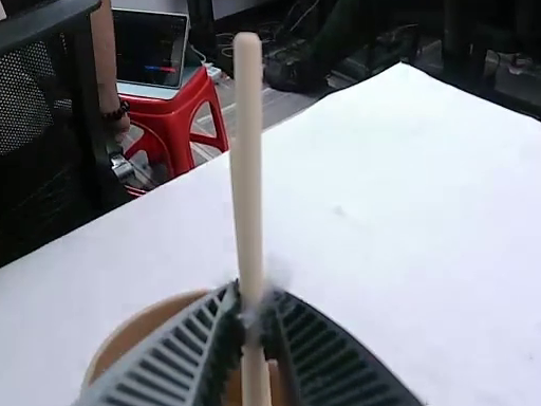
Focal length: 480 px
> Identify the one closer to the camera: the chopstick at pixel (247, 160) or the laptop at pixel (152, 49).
The chopstick.
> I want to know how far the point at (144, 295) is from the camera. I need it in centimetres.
Approx. 41.6 centimetres.
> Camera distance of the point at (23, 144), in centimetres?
Approx. 55.4 centimetres.
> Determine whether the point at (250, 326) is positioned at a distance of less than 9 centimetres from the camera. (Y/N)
N.
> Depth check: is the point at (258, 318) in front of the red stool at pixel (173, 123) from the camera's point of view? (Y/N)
Y.
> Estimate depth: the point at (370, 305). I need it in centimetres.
Approx. 39.9 centimetres.
